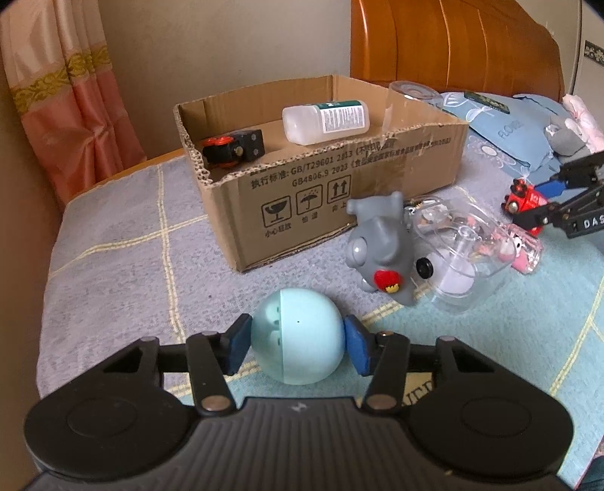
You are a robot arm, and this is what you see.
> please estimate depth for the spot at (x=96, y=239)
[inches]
8.9
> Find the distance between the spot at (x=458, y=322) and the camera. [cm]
16.5
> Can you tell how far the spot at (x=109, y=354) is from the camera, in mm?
149
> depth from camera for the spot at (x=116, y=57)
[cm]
52.8
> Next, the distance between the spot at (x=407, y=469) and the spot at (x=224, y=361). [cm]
8.0
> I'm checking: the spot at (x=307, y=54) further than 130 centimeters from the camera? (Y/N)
N.
